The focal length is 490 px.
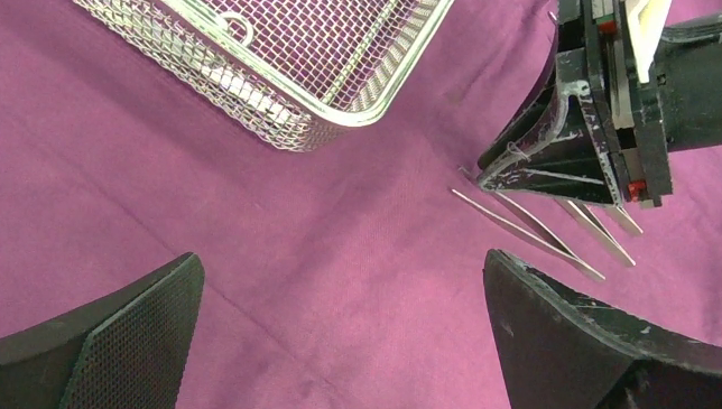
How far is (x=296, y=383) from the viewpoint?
24.0 centimetres

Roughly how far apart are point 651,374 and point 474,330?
23.2cm

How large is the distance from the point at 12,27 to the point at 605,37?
26.7cm

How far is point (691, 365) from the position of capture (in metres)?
0.064

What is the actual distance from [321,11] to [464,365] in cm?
22.9

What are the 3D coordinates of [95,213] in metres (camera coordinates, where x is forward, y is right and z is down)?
(0.217, -0.122, 0.004)

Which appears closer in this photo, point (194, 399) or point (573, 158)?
point (194, 399)

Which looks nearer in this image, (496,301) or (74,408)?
(74,408)

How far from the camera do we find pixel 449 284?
293 mm

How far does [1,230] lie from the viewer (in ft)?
0.655

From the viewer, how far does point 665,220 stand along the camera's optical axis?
0.398 metres

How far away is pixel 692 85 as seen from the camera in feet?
0.657

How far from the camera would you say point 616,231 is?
369 millimetres

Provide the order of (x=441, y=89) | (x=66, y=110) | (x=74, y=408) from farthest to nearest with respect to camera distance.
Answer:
(x=441, y=89)
(x=66, y=110)
(x=74, y=408)

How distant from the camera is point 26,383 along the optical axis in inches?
2.55

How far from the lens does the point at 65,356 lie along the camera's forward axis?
0.074 metres

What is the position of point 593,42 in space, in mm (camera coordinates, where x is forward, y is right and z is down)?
(200, 95, -67)

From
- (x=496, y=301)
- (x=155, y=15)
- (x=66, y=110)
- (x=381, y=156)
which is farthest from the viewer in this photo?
(x=381, y=156)

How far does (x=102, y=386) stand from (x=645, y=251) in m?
0.394

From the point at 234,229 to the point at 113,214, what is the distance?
57mm

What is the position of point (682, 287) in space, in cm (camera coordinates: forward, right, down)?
(38.6, 25.1, 6.5)

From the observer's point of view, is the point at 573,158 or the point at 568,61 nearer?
the point at 568,61

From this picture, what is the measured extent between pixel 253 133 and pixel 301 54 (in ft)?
0.195
